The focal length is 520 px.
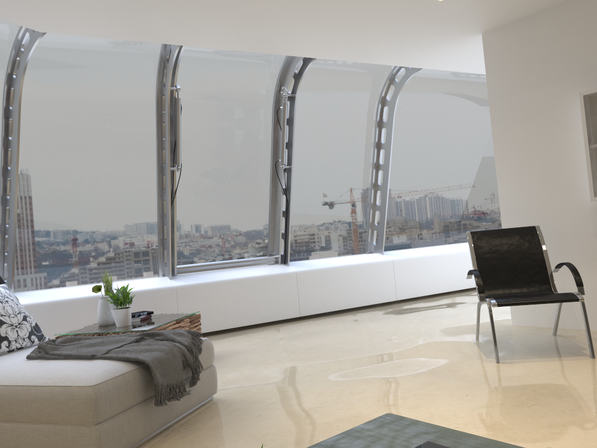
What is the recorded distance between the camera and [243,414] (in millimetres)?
3115

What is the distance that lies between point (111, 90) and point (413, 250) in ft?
15.5

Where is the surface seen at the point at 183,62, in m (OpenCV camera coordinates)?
(-1.27, -1.79, 5.71)

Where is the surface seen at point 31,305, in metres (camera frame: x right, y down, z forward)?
(-2.68, 0.82, 5.18)

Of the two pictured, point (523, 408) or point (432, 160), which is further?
point (432, 160)

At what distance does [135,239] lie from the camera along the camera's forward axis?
607 centimetres

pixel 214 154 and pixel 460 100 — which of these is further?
pixel 460 100

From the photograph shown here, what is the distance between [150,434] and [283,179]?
4.16m

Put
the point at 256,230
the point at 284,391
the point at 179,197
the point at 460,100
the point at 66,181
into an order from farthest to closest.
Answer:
1. the point at 460,100
2. the point at 256,230
3. the point at 179,197
4. the point at 66,181
5. the point at 284,391

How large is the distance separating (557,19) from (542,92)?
0.63 metres

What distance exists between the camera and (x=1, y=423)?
265 cm

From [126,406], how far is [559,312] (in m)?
3.46

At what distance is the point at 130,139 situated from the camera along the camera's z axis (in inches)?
229

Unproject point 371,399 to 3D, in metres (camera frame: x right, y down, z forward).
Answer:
(0.45, 1.08, 3.18)

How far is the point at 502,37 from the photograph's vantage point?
501cm

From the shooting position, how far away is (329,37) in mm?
4882

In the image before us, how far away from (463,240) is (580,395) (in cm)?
587

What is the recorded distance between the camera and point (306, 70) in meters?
6.41

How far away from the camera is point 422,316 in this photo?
19.9 ft

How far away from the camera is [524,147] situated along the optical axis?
16.1 ft

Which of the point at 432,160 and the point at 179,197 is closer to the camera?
the point at 179,197

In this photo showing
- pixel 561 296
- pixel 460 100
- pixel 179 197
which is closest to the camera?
pixel 561 296

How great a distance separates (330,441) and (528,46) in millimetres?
4063
